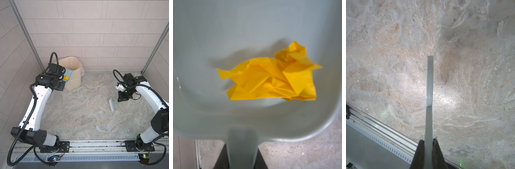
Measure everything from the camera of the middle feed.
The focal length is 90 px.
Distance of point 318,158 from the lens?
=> 355 mm
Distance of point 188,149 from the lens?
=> 362 mm
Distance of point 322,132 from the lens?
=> 366 mm
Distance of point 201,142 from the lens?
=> 364 mm
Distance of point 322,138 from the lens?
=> 363 mm
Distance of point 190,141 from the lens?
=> 375 mm
